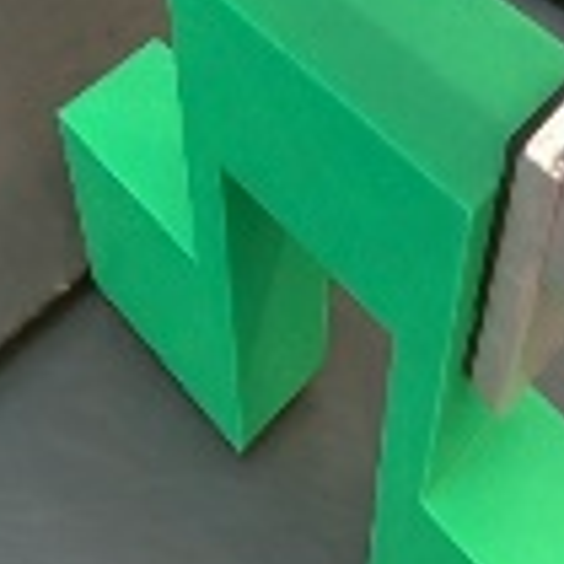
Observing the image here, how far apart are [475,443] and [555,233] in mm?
60

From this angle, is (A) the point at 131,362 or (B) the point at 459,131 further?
(A) the point at 131,362

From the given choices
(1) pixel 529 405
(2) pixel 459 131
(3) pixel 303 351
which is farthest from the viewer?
(3) pixel 303 351

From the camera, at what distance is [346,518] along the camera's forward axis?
0.202 metres

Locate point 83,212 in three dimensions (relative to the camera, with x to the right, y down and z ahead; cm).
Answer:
(-5.3, -1.4, 23.0)

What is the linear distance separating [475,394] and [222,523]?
2.95 inches

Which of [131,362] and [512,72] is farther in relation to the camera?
[131,362]

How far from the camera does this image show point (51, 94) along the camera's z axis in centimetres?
23.5

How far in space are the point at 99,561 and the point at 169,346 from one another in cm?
4.6

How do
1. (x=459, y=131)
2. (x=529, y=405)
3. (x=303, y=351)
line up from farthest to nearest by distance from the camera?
(x=303, y=351)
(x=529, y=405)
(x=459, y=131)

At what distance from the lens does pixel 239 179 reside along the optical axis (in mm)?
163

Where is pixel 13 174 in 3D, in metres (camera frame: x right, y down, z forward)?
(-0.071, -0.021, 0.229)

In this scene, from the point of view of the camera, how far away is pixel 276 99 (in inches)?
5.55

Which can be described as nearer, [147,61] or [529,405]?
[529,405]

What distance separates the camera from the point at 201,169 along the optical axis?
0.566ft

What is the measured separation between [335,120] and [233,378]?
8.4 centimetres

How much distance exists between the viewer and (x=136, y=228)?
0.211m

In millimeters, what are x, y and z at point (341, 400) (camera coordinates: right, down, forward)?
(16, 24, 220)

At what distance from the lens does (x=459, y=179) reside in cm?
11.9

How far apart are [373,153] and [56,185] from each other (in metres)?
0.131

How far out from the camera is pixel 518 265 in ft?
0.398

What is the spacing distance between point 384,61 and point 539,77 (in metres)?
0.024

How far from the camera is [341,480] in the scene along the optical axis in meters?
0.208
